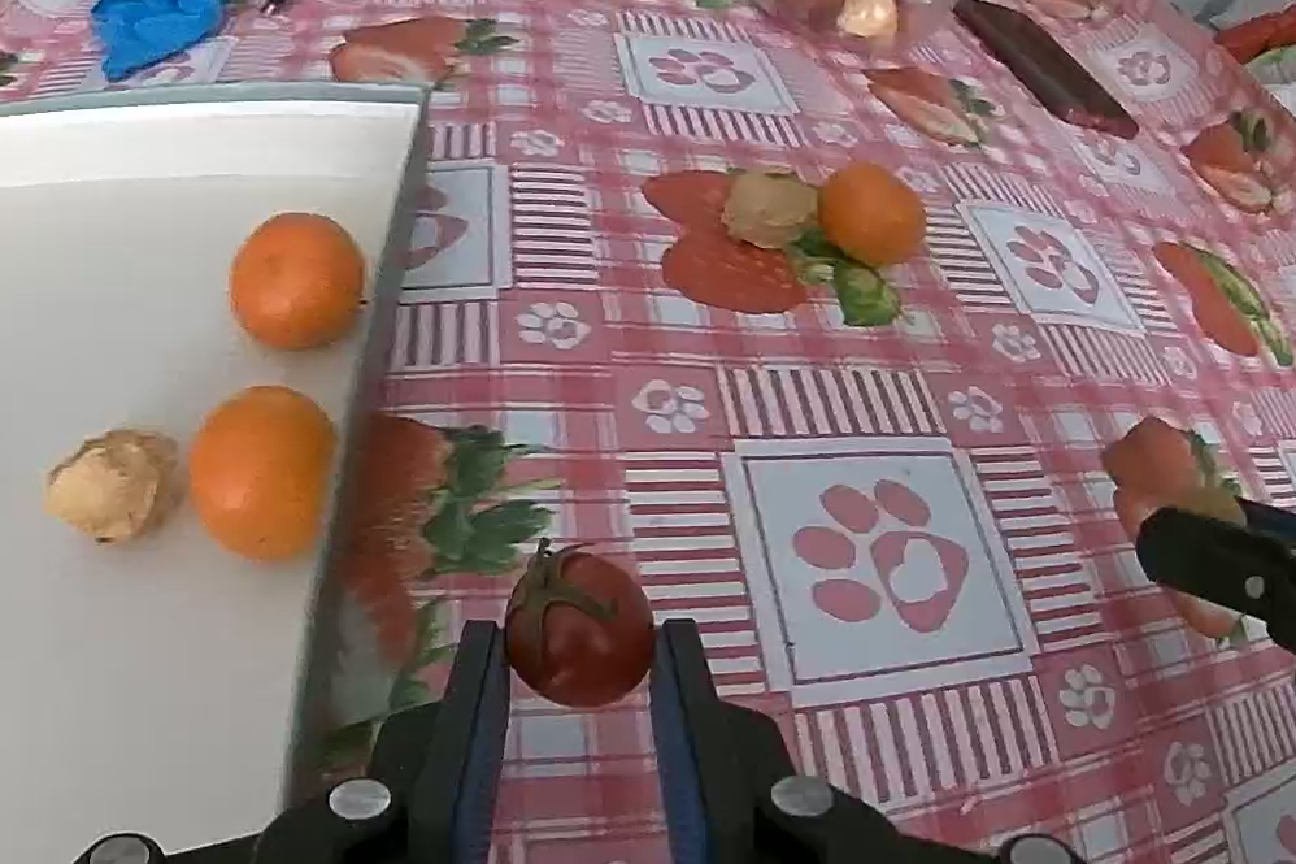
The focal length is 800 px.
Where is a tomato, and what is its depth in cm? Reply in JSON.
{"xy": [579, 626], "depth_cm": 10.7}
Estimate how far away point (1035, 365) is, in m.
0.235
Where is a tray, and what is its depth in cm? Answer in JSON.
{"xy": [181, 139], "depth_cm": 23.8}
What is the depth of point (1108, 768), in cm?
15.3
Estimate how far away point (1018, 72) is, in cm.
39.5
